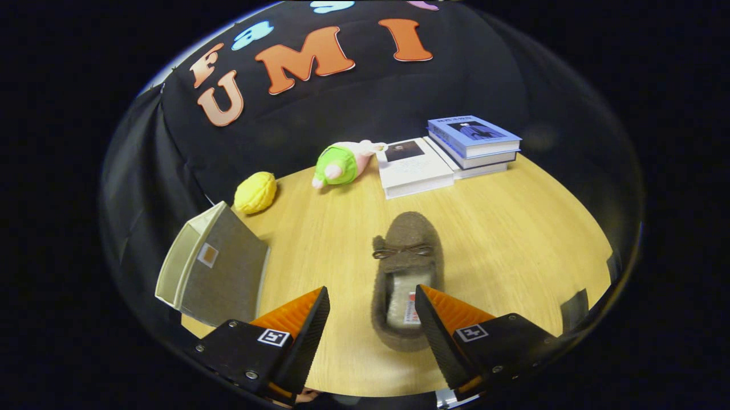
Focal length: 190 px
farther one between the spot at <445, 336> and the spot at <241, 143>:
the spot at <241, 143>
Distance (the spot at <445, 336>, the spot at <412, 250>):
135 mm
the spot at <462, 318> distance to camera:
82 mm
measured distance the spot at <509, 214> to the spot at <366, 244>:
269 mm
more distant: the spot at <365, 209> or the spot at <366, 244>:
the spot at <365, 209>
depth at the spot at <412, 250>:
200 mm
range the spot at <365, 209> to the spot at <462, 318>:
323 mm
